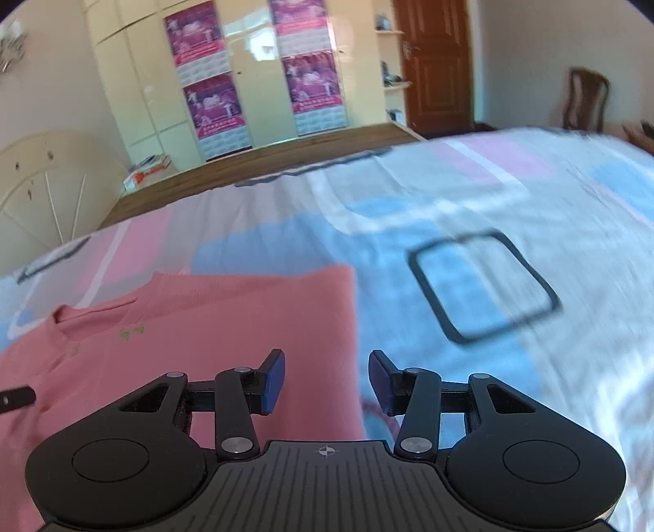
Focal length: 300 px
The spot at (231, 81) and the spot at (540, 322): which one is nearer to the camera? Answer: spot at (540, 322)
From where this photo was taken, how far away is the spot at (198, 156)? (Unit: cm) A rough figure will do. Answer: 210
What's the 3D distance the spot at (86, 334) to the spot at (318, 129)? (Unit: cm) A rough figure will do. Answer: 230
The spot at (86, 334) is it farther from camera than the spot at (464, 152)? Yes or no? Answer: No.
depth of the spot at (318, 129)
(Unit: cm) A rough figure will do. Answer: 216
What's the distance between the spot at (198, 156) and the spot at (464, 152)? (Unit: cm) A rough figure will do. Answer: 225
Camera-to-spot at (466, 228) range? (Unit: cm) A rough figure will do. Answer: 27
